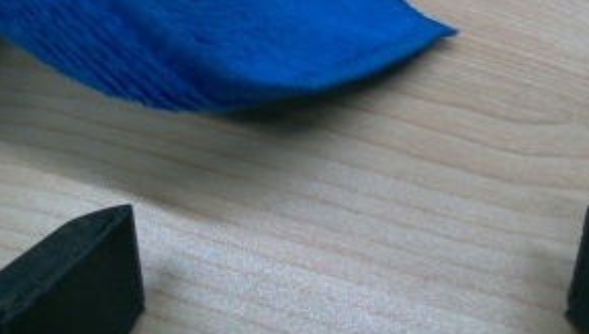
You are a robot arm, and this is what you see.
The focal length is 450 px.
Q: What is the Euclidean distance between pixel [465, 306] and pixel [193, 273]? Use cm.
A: About 6.0 cm
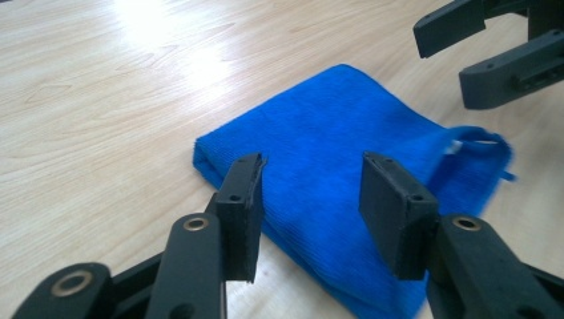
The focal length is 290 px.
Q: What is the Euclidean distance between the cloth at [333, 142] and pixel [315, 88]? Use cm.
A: About 5.1 cm
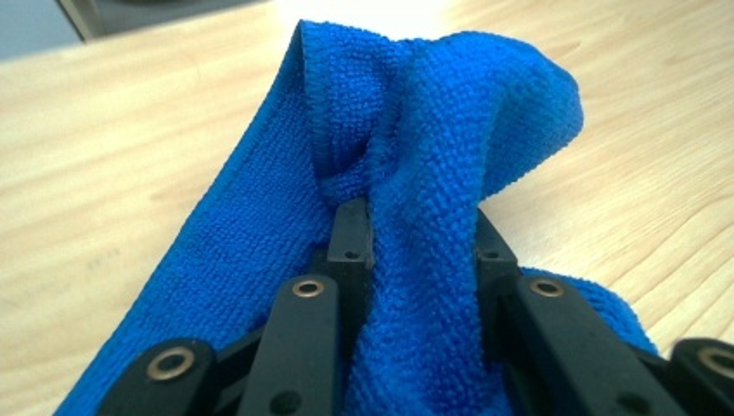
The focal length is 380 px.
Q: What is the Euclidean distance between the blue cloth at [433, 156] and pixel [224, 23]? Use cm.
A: About 29.5 cm
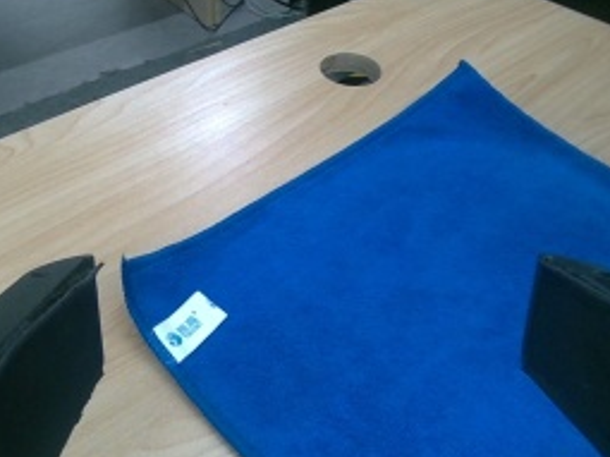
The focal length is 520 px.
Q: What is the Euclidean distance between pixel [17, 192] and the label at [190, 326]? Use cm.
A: About 14.9 cm
